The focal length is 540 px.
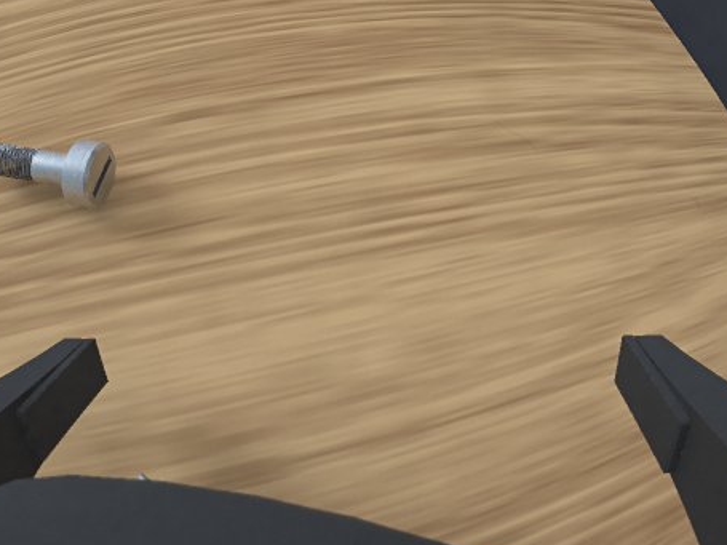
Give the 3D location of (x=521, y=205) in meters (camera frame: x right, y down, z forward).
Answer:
(0.049, -0.021, 0.163)

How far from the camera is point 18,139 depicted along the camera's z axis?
0.15 meters

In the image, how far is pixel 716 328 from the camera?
15.3 centimetres

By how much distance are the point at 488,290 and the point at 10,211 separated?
5.82 inches

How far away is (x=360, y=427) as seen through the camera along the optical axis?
0.13 meters

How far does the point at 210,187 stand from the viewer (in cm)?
15.3

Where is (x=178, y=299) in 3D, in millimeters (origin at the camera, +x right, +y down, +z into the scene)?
(-50, 7, 139)

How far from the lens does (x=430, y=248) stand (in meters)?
0.15

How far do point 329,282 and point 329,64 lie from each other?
3.19 inches

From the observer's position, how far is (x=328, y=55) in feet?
0.59

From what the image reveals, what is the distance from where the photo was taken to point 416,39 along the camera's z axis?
0.19 meters

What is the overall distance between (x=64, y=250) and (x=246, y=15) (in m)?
0.11

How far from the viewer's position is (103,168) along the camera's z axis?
0.14 metres
